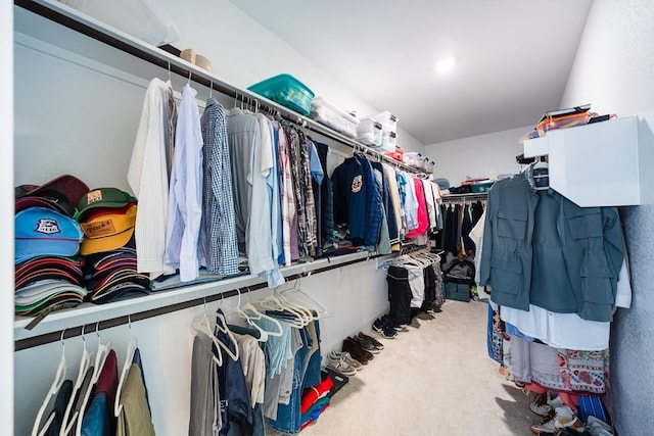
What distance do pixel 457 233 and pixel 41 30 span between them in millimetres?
4622

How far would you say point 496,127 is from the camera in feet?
13.2

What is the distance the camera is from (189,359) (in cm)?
133

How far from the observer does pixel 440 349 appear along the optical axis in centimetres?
247

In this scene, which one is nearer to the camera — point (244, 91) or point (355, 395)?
point (244, 91)

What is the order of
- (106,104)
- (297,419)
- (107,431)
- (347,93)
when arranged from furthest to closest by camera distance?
(347,93), (297,419), (106,104), (107,431)

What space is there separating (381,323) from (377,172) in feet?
5.91

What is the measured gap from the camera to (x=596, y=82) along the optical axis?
168 cm

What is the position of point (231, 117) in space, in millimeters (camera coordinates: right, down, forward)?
(-523, -548, 1336)

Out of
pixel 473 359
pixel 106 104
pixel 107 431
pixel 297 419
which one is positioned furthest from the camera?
pixel 473 359

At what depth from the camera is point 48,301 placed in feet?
2.51

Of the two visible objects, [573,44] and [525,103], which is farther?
[525,103]

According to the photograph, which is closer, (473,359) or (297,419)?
(297,419)

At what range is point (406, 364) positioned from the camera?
7.35 ft

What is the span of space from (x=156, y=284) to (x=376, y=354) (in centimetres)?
212

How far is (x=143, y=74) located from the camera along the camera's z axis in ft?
3.84

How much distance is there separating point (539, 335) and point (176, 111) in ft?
7.00

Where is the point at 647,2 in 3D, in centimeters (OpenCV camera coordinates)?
(131, -88, 100)

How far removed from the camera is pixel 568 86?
8.41 feet

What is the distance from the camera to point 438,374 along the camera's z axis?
2090 mm

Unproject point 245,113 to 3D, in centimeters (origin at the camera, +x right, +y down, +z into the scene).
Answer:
(-44, -56, 131)

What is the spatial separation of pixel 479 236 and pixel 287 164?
145 centimetres

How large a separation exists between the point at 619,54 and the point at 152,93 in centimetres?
226
